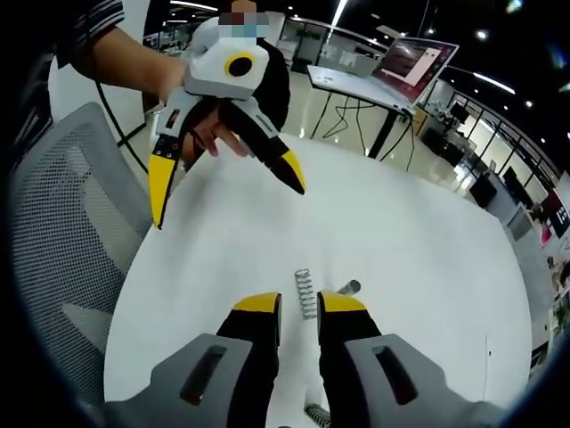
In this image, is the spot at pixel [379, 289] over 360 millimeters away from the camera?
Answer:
No.
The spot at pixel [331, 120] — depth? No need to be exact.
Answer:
Approx. 2591 millimeters.
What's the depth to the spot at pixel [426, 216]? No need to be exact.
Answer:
Approx. 326 millimeters.
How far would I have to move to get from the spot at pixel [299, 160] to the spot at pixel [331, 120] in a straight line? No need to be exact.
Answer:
Approx. 2651 millimeters.
